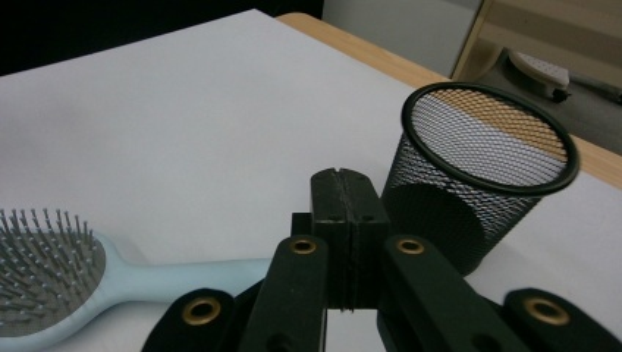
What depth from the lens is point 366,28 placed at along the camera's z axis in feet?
5.11

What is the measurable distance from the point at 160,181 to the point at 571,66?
4.585ft

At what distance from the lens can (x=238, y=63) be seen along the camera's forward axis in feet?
1.28

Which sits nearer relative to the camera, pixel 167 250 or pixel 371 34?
pixel 167 250

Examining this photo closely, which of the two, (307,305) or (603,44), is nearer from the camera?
(307,305)

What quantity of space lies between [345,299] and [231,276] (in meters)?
0.13

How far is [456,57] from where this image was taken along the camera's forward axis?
133.0 centimetres

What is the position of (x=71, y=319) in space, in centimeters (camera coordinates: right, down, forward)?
(-12.6, 7.5, 16.6)

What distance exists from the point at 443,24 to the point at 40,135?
140.2cm

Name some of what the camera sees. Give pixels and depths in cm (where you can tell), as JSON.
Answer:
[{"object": "cup", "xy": [477, 169]}, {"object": "brush", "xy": [66, 270], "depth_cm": 17.1}]

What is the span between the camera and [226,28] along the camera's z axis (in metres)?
0.46

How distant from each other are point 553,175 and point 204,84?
1.067 feet

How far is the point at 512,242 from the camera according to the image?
237 mm

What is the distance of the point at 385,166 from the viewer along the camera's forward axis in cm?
28.5

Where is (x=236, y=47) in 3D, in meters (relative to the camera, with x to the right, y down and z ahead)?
(-0.096, -0.168, 0.418)

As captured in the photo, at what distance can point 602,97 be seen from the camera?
1633 mm

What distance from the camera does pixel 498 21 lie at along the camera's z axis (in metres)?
1.19

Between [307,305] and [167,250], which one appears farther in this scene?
[167,250]
